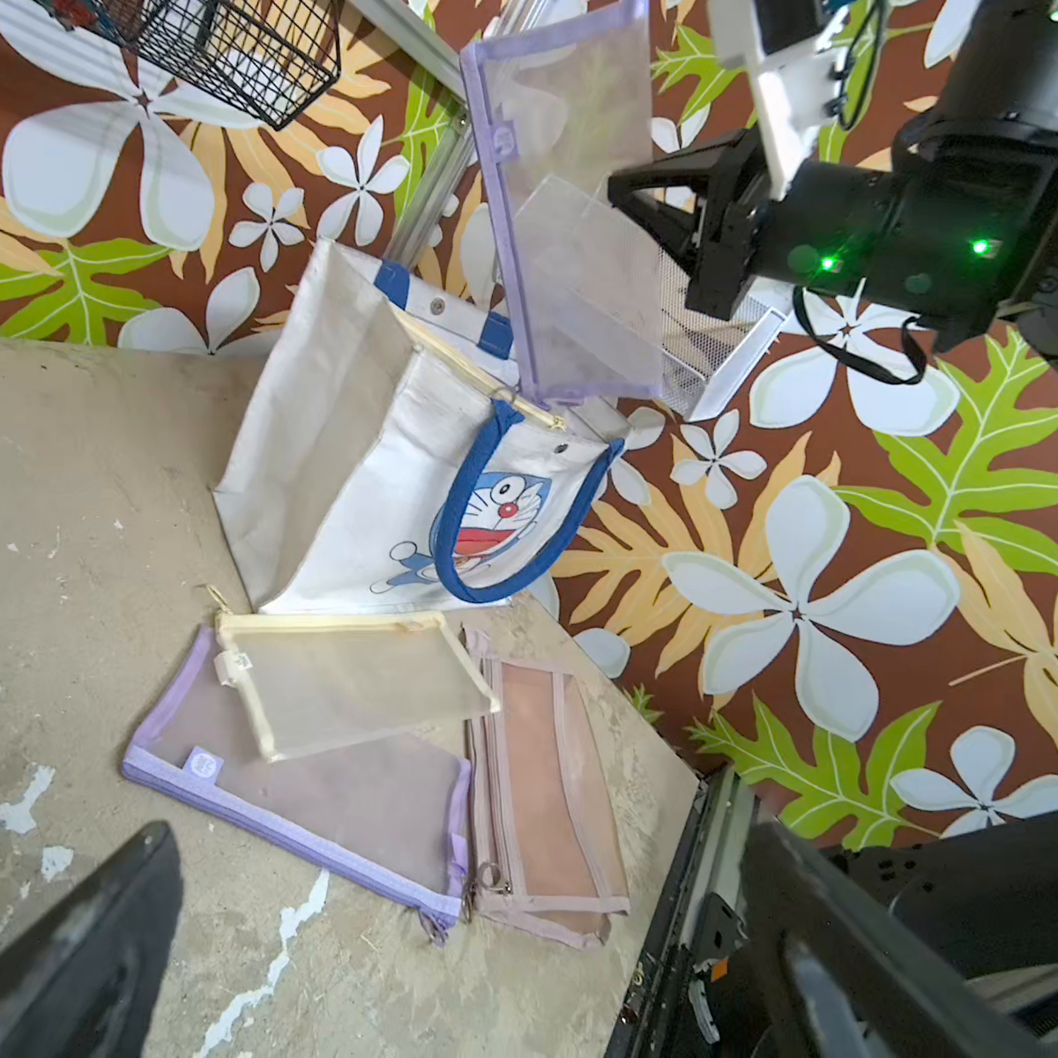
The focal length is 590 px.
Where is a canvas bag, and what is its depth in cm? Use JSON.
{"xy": [393, 460], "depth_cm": 41.7}
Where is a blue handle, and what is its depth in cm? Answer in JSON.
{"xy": [505, 416], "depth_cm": 39.7}
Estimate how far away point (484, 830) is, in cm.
43.2
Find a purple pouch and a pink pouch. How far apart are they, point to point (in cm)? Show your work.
Purple pouch: pixel (364, 806), depth: about 40.1 cm
Pink pouch: pixel (547, 883), depth: about 40.9 cm
Difference across the image: about 13.6 cm
Depth difference = 40.9 - 40.1 = 0.8 cm
Straight-line distance = sqrt(difference across the image^2 + depth difference^2) = sqrt(13.6^2 + 0.8^2) = 13.6 cm
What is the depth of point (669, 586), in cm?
71.2
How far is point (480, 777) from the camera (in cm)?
46.7
